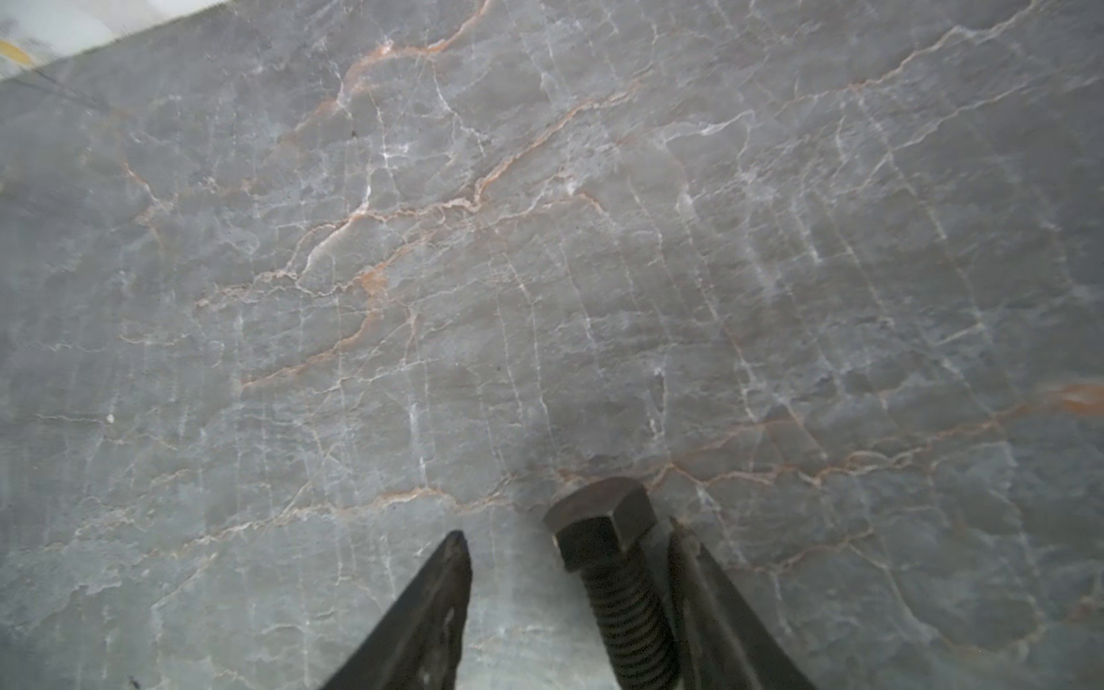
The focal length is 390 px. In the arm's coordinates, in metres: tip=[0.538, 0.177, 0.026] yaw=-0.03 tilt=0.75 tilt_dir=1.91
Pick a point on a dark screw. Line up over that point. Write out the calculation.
Dark screw: pixel (600, 521)
Where the gripper would land: (562, 553)
Error right in the picture: about 0.013 m
Error up in the picture: about 0.010 m
Picture right, in the arm's axes = (cos(yaw), sin(yaw)) = (cos(-0.03), sin(-0.03)) = (1.000, -0.030)
Picture up, in the arm's axes = (-sin(yaw), cos(yaw)) = (0.030, 1.000)
Move = error right * picture right + error up * picture up = 0.013 * (1.000, -0.030) + 0.010 * (0.030, 1.000) = (0.013, 0.010) m
Target = tip + move = (0.538, 0.177) + (0.013, 0.010) = (0.551, 0.187) m
Length of the move = sqrt(0.013^2 + 0.010^2) = 0.016 m
Lined up before the move (within 0.02 m)? 0.016 < 0.02, so yes
